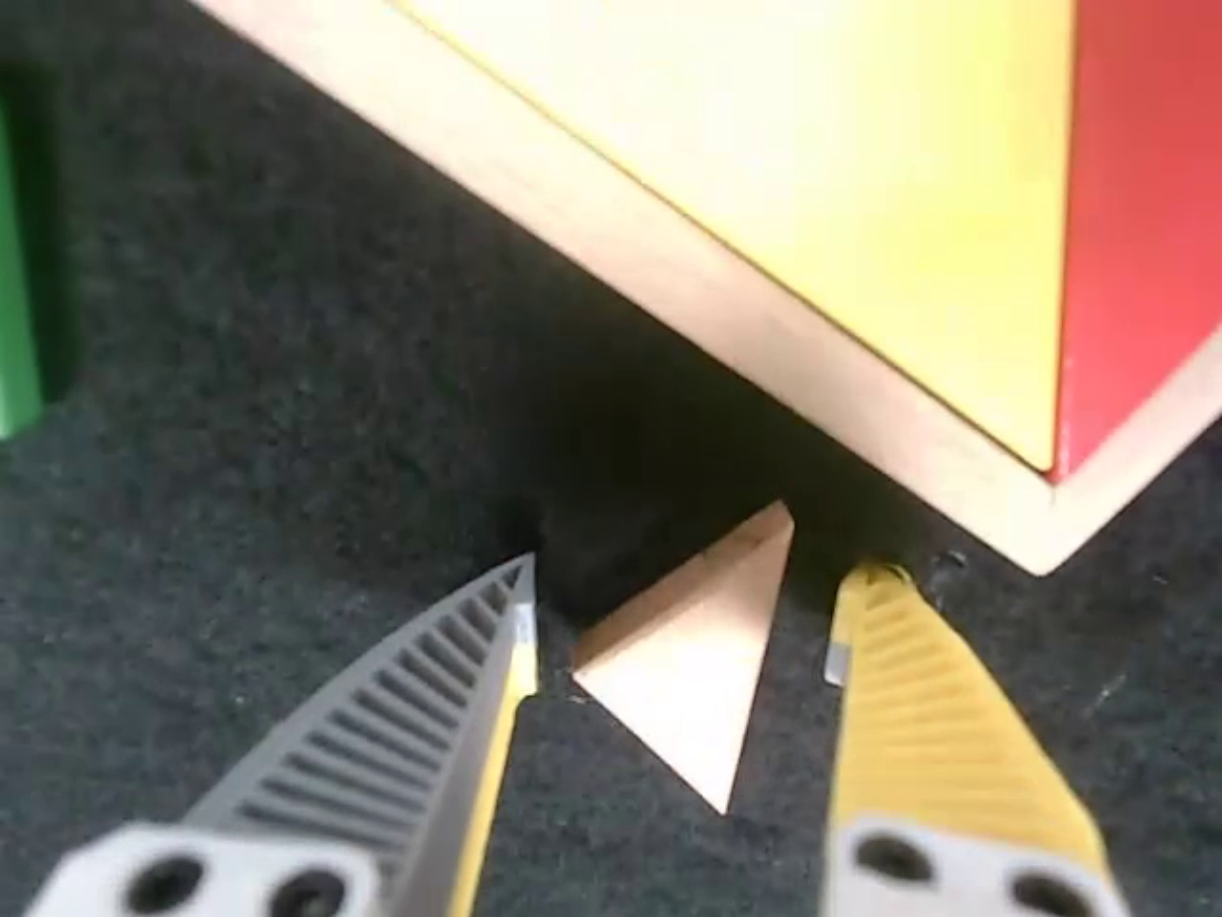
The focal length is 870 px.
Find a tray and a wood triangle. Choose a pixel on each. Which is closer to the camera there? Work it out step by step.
Tray: pixel (764, 318), depth ~ 9.4 cm
Wood triangle: pixel (688, 660), depth ~ 11.8 cm
Depths: 9.4 < 11.8
Answer: tray
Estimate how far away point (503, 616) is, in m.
0.108
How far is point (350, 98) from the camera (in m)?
0.083
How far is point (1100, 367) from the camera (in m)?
0.098
